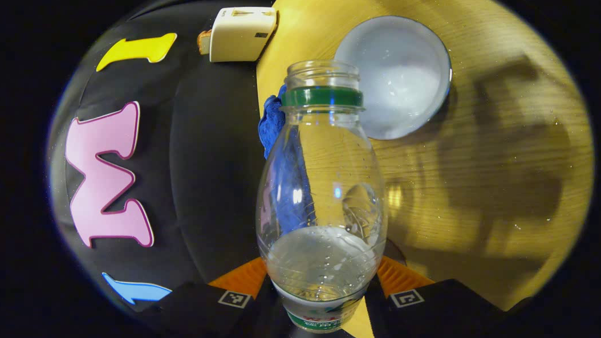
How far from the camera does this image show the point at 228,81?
0.393 metres

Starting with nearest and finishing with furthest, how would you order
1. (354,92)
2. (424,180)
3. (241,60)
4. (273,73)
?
(354,92), (424,180), (273,73), (241,60)

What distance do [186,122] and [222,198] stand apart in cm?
20.2

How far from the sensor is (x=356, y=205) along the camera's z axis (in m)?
0.075

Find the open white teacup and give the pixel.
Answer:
(394, 76)

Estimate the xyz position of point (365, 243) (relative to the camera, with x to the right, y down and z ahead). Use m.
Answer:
(0.030, 0.041, 0.077)

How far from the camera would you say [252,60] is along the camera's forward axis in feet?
1.476

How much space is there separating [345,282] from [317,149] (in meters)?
0.078

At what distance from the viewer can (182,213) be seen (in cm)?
30.4

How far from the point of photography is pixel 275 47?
1.051ft

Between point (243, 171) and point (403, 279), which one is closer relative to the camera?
point (403, 279)

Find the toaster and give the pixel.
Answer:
[242,33]

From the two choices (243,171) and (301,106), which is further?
(243,171)

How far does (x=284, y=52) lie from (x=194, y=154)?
11.57 inches

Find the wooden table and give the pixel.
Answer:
(492, 160)

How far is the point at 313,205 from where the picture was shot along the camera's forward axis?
0.076 meters

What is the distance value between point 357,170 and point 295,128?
0.111 ft

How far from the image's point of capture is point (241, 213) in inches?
14.65

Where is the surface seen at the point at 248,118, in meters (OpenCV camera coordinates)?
(-0.126, -0.135, 0.411)

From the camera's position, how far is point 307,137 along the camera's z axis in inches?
3.00

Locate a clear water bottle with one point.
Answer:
(320, 199)
